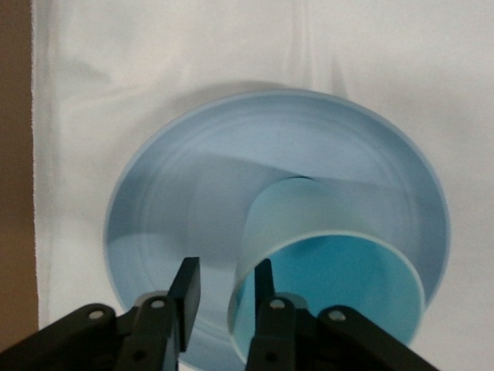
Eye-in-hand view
Would the tool's pointing direction hit within 0.03 m of the plate seen at <182, 193>? Write 1 for yes and 0 for no. -> 0
What forward distance along the tool axis separates the fingertips from the plate seen at <182, 193> in meters? A rough figure will do. Number only. -> 0.04
How far is the cup seen at <334, 273> displaced sideways from the gripper fingers in meters? A rough figure will do. Number only. Positive means right. -> 0.06
